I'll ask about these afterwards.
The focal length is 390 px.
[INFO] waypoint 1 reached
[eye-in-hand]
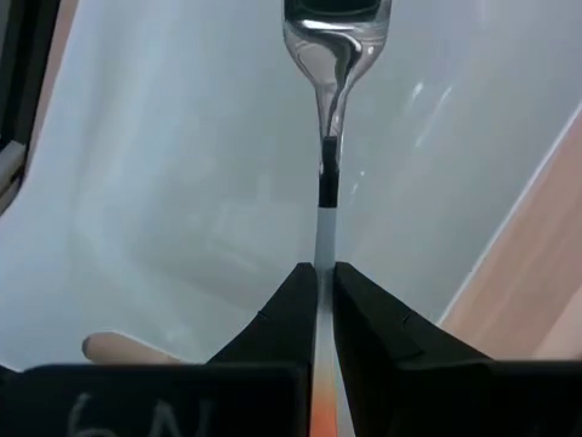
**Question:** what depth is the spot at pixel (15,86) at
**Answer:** 0.182 m

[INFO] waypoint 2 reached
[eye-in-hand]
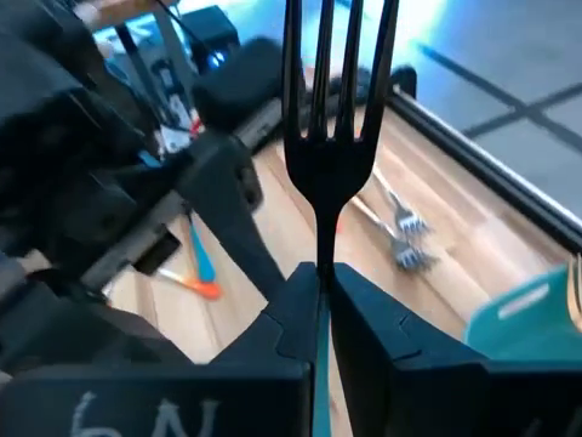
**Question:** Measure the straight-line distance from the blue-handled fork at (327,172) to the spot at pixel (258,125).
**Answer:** 0.076 m

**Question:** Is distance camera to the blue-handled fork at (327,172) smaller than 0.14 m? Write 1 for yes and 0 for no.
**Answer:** 1

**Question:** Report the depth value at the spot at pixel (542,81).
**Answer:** 1.961 m

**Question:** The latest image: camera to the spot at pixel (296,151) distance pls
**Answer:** 0.094 m

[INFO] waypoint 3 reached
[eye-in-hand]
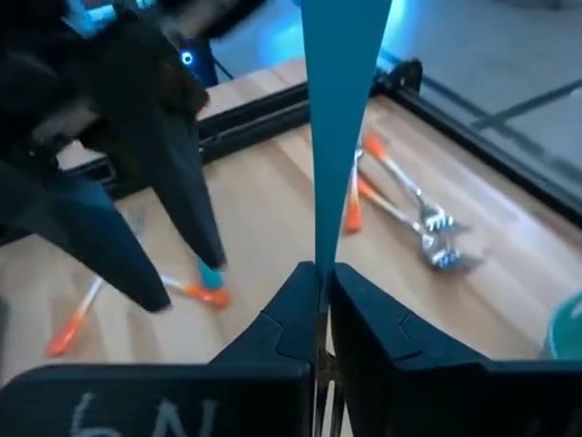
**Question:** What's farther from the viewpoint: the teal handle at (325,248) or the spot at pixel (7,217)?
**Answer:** the spot at pixel (7,217)

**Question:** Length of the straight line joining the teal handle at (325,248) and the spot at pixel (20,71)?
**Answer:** 0.115 m

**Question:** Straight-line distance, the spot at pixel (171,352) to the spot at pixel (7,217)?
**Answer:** 0.244 m

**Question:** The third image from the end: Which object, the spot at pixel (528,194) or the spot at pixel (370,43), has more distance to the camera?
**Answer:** the spot at pixel (528,194)

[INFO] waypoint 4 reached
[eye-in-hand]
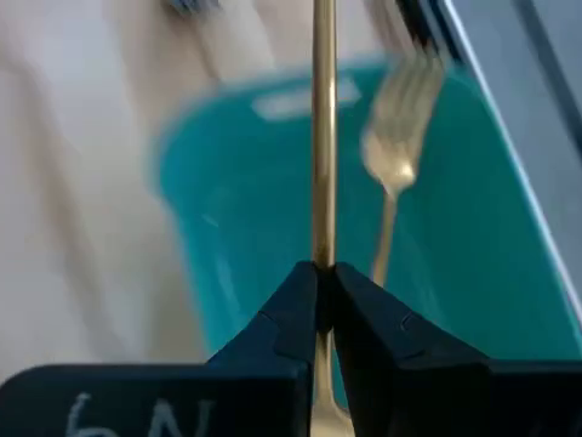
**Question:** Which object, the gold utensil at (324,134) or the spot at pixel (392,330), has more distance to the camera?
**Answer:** the gold utensil at (324,134)

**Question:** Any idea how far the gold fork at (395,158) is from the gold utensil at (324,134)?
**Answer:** 0.091 m

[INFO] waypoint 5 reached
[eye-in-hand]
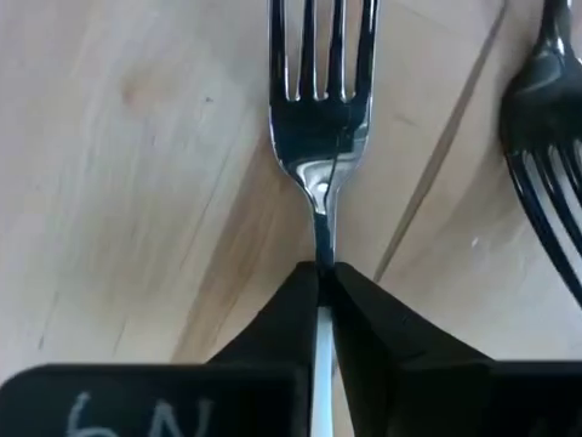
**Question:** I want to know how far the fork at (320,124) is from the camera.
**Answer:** 0.090 m

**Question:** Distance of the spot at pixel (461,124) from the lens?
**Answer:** 0.093 m

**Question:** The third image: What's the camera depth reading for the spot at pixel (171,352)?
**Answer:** 0.348 m

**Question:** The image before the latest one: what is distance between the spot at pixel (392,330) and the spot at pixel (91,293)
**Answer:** 0.183 m

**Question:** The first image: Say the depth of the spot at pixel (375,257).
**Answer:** 0.194 m

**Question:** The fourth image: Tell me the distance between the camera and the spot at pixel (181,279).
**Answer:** 0.214 m

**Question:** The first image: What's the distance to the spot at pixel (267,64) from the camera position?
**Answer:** 0.167 m

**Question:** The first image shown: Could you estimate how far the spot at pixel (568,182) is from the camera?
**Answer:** 0.180 m

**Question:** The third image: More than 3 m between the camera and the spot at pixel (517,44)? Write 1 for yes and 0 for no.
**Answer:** 0

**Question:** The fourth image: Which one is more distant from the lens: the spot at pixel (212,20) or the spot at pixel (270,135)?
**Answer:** the spot at pixel (212,20)

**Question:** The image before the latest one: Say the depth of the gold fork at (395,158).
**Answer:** 0.187 m

